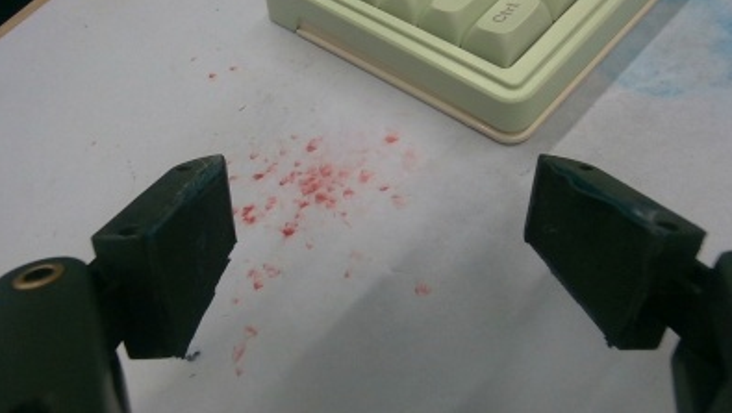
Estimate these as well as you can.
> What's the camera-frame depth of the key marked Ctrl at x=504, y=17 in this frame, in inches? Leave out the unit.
4.8
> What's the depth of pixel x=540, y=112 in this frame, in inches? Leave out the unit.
5.0
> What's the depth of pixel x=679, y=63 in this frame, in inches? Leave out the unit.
5.1
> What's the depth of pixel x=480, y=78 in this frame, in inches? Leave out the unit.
4.9
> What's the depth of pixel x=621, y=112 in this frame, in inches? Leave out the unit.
5.0
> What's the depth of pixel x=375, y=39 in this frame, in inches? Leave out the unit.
5.8
